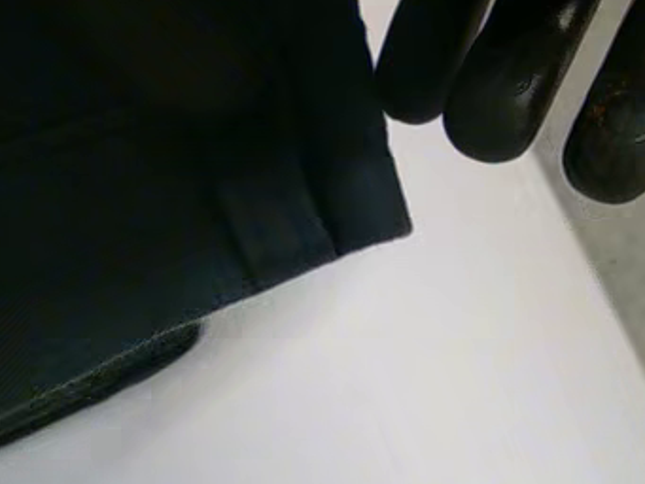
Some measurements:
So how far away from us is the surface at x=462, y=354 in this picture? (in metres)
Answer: Roughly 0.391 metres from the viewpoint.
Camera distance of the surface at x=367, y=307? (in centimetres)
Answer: Its depth is about 34.1 centimetres.
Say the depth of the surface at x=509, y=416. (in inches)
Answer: Approximately 15.9 inches.
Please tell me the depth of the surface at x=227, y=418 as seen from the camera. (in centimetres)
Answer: 25.6 centimetres.
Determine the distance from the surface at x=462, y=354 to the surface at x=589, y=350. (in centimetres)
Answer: 18.4 centimetres or so.
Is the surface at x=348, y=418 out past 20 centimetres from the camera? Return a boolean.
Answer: True
